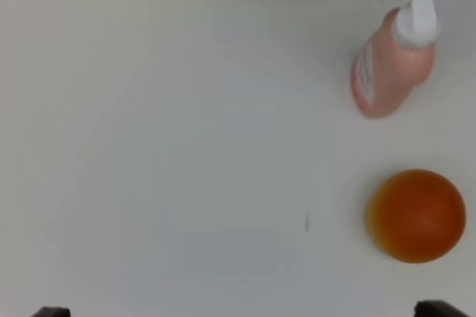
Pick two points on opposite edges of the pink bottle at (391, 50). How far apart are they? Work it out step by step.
Real span ≈ 4.9 cm
Endpoints: (372, 35), (426, 78)
Apparent span = sqrt((426 - 372)^2 + (78 - 35)^2) = 69 px
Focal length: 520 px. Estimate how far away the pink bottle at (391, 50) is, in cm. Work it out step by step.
Distance from the camera = focal length * real span / apparent span = 520 * 4.9 / 69 = 36.9 cm
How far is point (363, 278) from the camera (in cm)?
41.2
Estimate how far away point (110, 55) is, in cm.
45.0
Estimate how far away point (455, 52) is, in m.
0.436
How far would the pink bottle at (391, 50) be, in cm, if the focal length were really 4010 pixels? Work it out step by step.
Distance from the camera = focal length * real span / apparent span = 4010 * 4.9 / 69 = 284.8 cm
